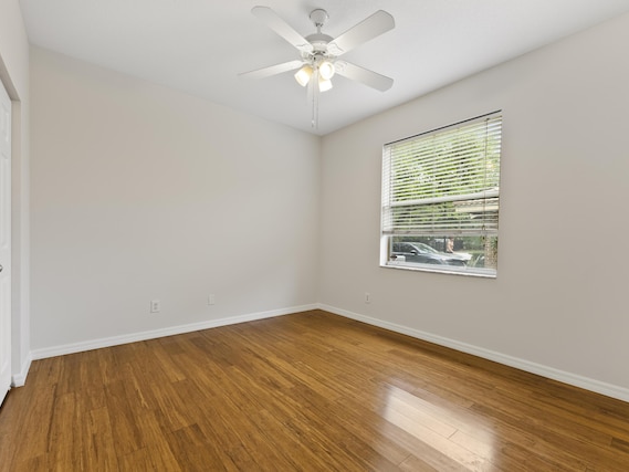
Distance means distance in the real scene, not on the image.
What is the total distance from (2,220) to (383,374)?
9.62 feet

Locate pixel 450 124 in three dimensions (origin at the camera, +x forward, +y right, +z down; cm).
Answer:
(320, 140, -115)

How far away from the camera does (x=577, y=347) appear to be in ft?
7.84

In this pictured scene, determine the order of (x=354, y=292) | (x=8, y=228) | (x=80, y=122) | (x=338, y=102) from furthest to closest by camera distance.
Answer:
(x=354, y=292) > (x=338, y=102) > (x=80, y=122) > (x=8, y=228)

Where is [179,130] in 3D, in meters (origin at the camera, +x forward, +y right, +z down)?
(3.48, -1.53, -1.19)

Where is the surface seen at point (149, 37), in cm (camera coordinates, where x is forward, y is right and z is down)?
(253, -136, -164)

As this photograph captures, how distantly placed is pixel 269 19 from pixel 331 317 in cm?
353

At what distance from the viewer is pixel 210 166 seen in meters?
3.73

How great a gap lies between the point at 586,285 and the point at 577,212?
0.56 meters

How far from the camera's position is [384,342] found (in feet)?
11.0

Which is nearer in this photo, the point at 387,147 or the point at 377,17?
the point at 377,17

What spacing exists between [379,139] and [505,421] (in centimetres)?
316

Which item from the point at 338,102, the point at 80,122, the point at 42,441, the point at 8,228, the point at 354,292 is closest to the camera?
the point at 42,441

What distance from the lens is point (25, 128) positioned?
2.43 metres

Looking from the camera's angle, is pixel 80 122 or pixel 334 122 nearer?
pixel 80 122

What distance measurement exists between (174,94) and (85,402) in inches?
119

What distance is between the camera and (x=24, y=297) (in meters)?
2.41

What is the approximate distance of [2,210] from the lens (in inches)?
78.2

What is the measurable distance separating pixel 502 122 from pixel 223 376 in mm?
3280

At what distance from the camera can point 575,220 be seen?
2408 mm

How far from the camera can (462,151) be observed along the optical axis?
10.4 feet

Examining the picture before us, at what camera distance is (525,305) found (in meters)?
2.66

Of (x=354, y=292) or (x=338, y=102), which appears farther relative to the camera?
(x=354, y=292)
